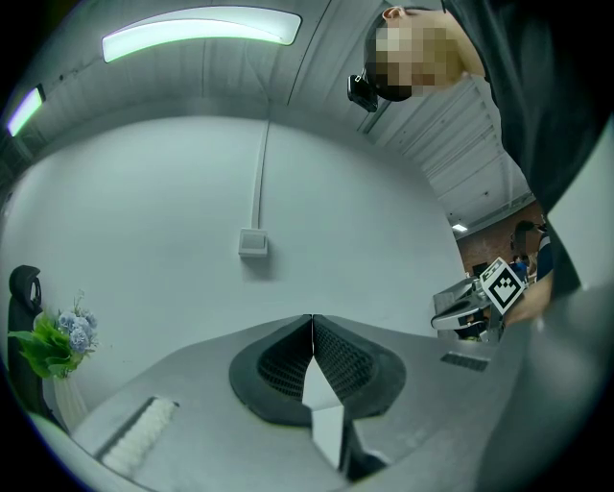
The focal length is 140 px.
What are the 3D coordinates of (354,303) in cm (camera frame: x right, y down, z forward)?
(17.4, 21.4, 51.4)

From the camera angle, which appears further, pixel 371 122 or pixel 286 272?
pixel 371 122

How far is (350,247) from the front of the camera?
59.0 centimetres

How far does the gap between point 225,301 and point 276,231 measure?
275 mm

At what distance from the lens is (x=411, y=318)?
59.7 cm

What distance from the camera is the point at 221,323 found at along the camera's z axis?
0.339 metres

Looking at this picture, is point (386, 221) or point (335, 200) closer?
point (335, 200)

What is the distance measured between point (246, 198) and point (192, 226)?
207 mm

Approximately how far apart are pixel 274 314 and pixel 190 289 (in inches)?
10.11

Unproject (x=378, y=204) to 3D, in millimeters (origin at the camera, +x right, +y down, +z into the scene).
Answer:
(402, -245, 769)

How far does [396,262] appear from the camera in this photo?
0.672 meters

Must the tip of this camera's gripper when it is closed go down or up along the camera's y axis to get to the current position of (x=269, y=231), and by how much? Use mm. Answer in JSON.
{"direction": "up", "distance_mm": 107}

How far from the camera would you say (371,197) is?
766 mm

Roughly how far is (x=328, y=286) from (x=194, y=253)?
0.450m

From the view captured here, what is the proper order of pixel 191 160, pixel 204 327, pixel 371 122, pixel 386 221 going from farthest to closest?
1. pixel 371 122
2. pixel 386 221
3. pixel 191 160
4. pixel 204 327

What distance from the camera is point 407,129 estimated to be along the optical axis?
3.566 feet

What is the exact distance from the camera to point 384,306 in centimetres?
56.0

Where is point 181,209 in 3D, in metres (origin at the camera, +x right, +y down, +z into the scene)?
(-0.425, -0.123, 0.386)

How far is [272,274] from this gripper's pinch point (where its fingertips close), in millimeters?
355

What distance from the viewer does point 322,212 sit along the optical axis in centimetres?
59.5

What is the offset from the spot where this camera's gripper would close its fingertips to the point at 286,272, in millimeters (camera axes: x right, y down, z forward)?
(-80, 30, 351)

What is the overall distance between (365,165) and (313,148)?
15.13 inches

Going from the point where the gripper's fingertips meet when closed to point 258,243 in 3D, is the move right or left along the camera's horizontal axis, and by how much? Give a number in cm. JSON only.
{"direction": "left", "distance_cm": 15.6}

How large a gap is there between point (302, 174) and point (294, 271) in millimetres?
445

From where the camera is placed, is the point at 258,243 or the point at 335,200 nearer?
the point at 258,243

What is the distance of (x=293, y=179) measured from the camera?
59.7 cm

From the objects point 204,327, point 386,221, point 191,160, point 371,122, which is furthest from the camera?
point 371,122
